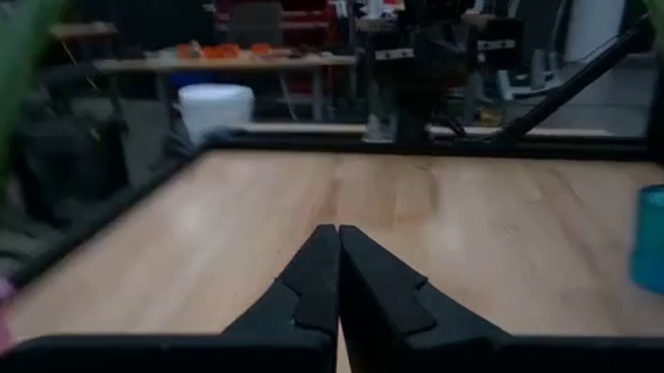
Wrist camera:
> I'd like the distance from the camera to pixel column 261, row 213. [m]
0.558 meters
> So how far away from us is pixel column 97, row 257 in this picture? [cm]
46.5 centimeters
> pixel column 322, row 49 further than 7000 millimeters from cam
No
